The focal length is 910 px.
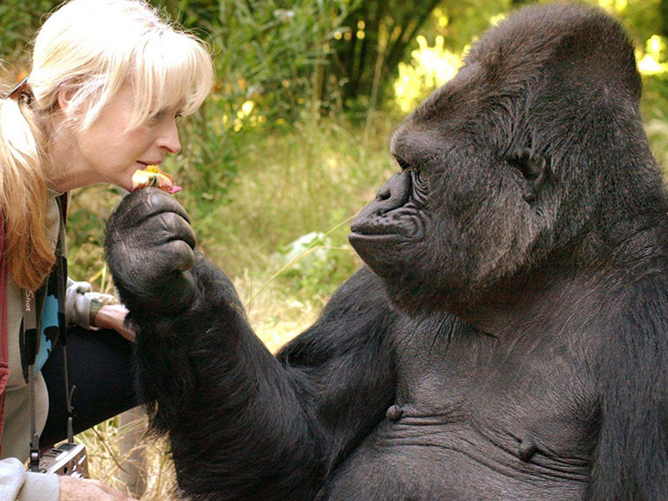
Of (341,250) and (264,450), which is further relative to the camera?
(341,250)

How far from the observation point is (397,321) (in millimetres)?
2432

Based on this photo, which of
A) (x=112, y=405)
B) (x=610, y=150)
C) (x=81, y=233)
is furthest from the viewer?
(x=81, y=233)

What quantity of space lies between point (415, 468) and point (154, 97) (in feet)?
3.62

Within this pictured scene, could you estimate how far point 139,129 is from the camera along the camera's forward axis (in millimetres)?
2239

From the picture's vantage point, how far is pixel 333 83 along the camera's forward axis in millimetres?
8176

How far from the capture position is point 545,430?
2097 mm

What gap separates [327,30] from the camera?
611 centimetres

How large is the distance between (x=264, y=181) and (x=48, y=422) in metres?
4.28

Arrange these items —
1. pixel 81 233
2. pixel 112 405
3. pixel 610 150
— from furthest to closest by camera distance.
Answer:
pixel 81 233 > pixel 112 405 > pixel 610 150

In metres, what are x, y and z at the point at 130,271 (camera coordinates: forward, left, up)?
(2.14, 0.48, -0.05)

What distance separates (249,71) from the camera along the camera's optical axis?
5.27 m

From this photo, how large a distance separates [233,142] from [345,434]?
3078mm

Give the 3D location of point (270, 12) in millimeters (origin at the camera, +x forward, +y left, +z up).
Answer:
(5481, 378, 1428)

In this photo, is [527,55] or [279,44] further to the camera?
[279,44]

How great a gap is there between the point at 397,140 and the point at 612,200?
0.52m

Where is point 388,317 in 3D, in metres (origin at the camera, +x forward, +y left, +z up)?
(2.46, -0.15, -0.18)

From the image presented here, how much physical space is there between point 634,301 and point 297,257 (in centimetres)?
134

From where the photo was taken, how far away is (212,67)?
252cm

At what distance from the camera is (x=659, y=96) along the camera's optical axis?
1172cm

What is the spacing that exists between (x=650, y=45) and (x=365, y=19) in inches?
123

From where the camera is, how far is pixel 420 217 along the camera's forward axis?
6.98ft

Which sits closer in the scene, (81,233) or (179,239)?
(179,239)
